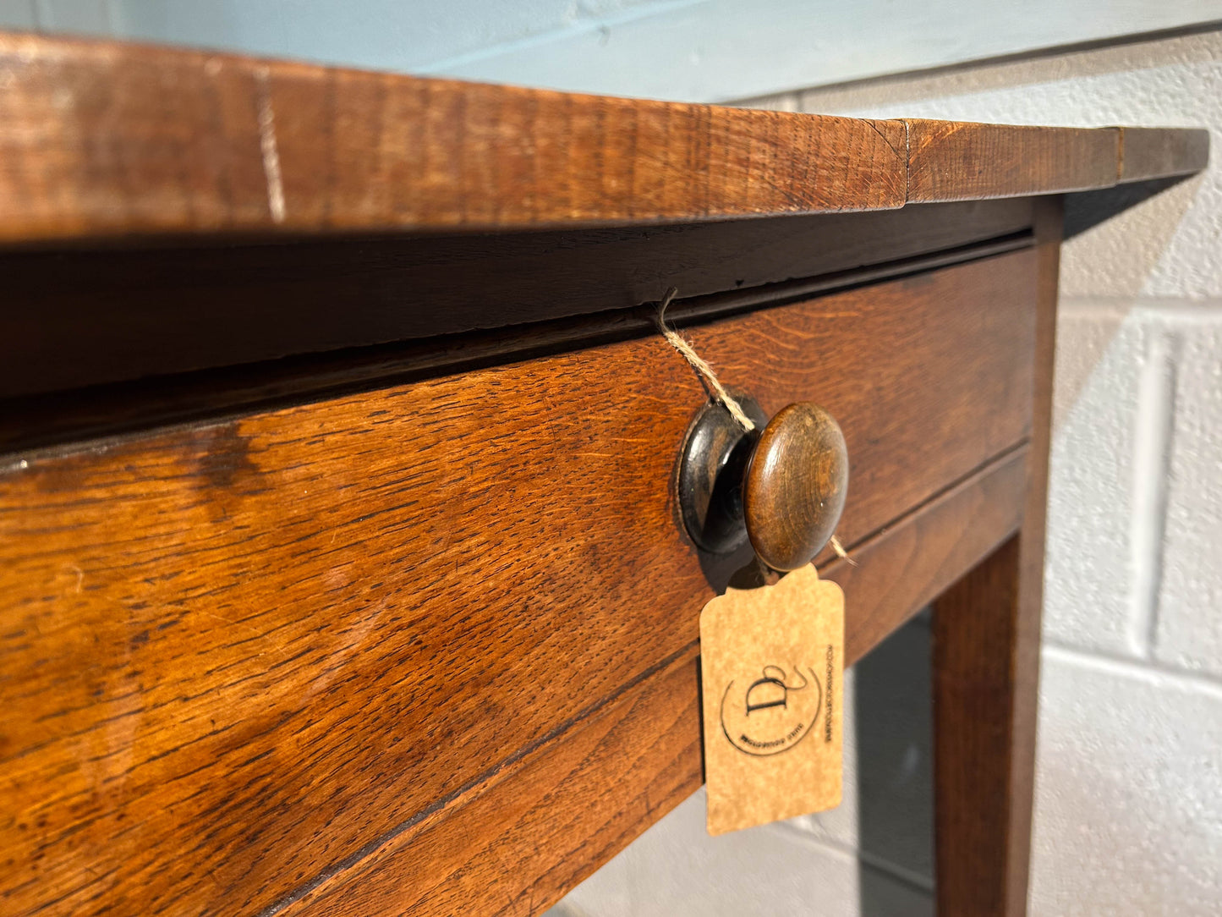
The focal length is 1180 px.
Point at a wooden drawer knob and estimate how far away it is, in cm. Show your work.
Location: (764, 482)
Endpoints: (678, 483), (847, 482)
Apparent size = √((847 - 678)² + (483 - 482)²) = 169 px
True size ≈ 4.4 cm
Distance = focal length · true size / apparent size = 1180 · 4.4 / 169 = 30.7 cm
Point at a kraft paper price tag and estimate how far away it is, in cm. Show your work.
Location: (774, 700)
Endpoints: (761, 823), (786, 576)
Apparent size = √((786 - 761)² + (823 - 576)²) = 248 px
True size ≈ 7.5 cm
Distance = focal length · true size / apparent size = 1180 · 7.5 / 248 = 35.7 cm
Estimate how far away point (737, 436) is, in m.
0.329
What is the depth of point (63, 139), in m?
0.168
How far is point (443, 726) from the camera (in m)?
0.272
